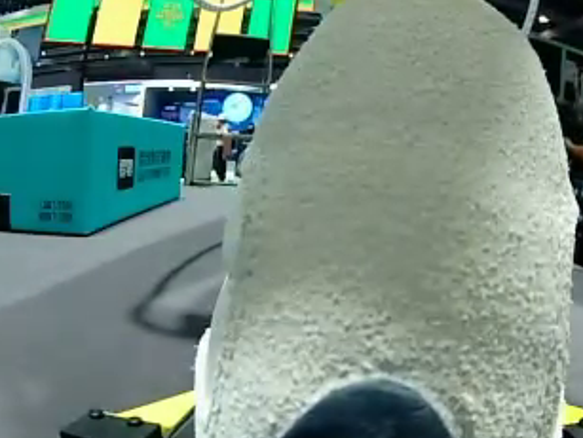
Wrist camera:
Straight-line distance, pixel (378, 382) to pixel (80, 38) (cm)?
Answer:
615.5
Out of pixel (198, 55) and pixel (564, 255), which one is the farther away?
Answer:
pixel (198, 55)
Measure how far pixel (293, 105) and pixel (198, 55) are from each other. Measure in cm.
Answer:
587.5
Let me know whether pixel (293, 105) is farther from the camera than 10 cm. Write 1 for yes and 0 for no.
Answer:
0
